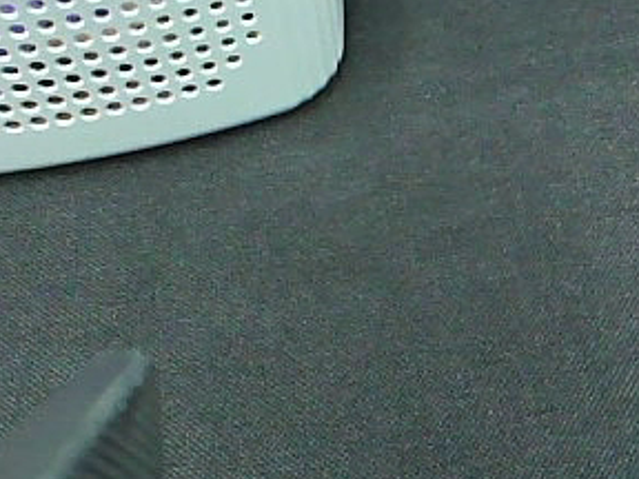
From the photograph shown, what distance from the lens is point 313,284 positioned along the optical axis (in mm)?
430

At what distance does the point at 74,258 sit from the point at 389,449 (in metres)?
0.155

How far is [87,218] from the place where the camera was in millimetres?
465

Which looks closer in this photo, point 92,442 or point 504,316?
point 92,442

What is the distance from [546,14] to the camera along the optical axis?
0.495m

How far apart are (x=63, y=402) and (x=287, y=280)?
0.328 metres

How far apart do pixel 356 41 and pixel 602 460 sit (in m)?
0.226

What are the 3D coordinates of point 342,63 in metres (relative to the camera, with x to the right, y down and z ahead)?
(0.010, -0.081, 0.496)

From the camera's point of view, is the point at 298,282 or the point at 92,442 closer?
the point at 92,442

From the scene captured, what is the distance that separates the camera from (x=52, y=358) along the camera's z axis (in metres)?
0.429

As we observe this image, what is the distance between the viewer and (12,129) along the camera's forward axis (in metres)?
0.454

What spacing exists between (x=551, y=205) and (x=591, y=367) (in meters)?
0.073

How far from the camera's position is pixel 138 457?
119mm

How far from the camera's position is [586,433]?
0.379 meters

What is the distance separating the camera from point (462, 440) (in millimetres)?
384

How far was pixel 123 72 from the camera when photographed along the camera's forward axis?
0.435 meters

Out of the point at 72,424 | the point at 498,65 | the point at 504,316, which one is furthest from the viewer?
the point at 498,65

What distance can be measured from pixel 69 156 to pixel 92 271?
2.18 inches

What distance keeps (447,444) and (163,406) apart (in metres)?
0.104

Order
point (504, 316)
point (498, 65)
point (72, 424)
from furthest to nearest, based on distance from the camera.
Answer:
point (498, 65)
point (504, 316)
point (72, 424)

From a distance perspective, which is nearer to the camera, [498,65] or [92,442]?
[92,442]

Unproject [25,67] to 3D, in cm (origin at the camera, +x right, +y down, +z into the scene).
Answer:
(-11.2, -6.6, 42.7)

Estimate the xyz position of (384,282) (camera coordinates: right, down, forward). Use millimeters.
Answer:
(25, 17, 426)
